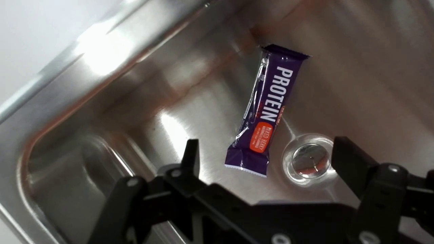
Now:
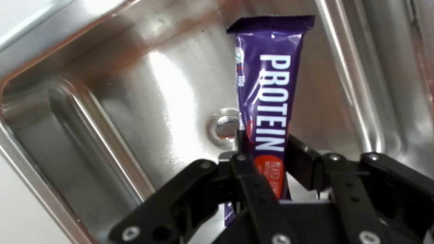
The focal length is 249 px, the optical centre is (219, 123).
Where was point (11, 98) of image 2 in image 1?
[39, 164]
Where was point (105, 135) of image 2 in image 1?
hidden
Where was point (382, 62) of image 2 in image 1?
out of view
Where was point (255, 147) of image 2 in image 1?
moved
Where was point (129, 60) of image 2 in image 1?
[177, 96]
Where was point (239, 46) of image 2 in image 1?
moved
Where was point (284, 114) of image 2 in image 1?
moved
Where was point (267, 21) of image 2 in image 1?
moved
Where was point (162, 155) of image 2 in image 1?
hidden
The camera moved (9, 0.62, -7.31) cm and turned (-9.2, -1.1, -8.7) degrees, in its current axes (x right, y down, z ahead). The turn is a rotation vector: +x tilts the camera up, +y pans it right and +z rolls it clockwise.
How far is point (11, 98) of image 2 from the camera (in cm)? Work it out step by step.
In image 1: (39, 164)
Lens distortion: small
With the camera's turn undone = (39, 164) rotated by (9.2, 1.1, 8.7) degrees = (46, 97)
Shift in x = 46 - 11 = 35 px
Pixels from centre = 46 - 219 = -173 px
Depth = (focal length * move right - pixels from centre * move ahead) / shift = (249 * 9 - (-173) * (-7.31)) / 35 = (2241 - 1264.63) / 35 = 976.37 / 35 = 27.9 cm
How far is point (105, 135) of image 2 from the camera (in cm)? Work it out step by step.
In image 1: hidden, so can't triangulate
Estimated depth ≈ 36.5 cm
